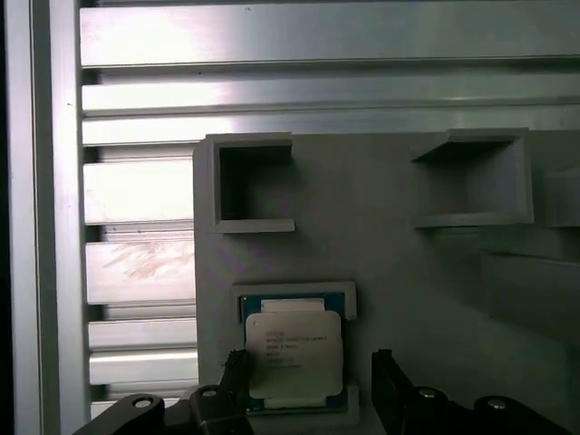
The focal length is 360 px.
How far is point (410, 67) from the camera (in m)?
0.19
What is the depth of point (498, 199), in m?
0.15
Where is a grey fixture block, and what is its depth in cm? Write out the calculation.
Pixel: (478, 172)
Endpoints: (429, 180), (530, 175)
Size in the image = √((530 - 429)² + (180 - 175)²) = 101 px
True size ≈ 4.6 cm
Distance from the camera = focal length · true size / size in the image = 360 · 4.6 / 101 = 16.4 cm
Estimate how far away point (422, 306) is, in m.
0.18
